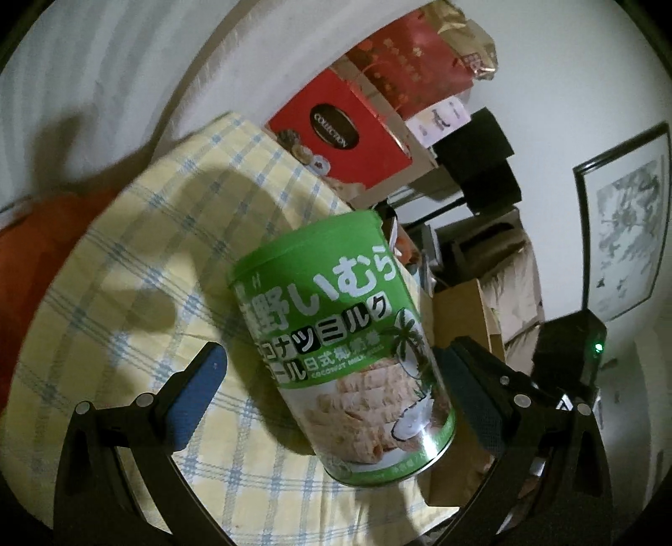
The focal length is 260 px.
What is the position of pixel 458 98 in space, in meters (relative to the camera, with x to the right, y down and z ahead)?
(0.296, -0.412, 0.465)

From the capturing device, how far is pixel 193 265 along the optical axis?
0.481 ft

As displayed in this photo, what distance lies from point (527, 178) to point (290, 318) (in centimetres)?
120.7

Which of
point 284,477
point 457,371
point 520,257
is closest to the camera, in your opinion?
point 457,371

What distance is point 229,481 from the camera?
0.104 meters

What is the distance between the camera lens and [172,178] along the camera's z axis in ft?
0.496

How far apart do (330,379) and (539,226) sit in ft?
4.505

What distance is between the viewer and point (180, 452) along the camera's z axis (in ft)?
0.311

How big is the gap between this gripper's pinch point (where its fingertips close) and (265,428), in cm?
7.8

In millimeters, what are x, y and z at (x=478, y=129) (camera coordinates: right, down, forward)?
(394, -387, 548)

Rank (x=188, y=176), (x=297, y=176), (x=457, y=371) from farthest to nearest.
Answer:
1. (x=297, y=176)
2. (x=188, y=176)
3. (x=457, y=371)

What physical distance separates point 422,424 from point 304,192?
0.760 feet

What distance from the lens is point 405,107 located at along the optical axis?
48.2cm

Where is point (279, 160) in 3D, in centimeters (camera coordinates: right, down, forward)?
(-5.6, -11.5, 24.9)

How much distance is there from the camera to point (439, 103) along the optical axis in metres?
0.482

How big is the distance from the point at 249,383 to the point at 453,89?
2.121 feet

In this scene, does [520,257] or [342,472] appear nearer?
[342,472]

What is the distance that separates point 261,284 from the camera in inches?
4.20

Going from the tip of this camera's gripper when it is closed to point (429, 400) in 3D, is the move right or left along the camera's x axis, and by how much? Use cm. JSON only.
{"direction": "right", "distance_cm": 4.7}

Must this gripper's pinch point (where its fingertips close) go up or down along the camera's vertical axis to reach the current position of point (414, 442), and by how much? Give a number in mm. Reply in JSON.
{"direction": "down", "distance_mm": 49}

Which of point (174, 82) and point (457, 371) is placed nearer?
point (457, 371)

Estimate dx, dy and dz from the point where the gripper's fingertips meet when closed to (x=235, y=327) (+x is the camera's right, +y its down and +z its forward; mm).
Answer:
(-62, 1, 23)

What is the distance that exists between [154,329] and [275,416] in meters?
0.093

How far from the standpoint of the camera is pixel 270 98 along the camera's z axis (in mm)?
299

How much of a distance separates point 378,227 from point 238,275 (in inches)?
2.79

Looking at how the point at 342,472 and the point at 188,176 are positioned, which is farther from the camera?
the point at 188,176

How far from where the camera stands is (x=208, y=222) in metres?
0.165
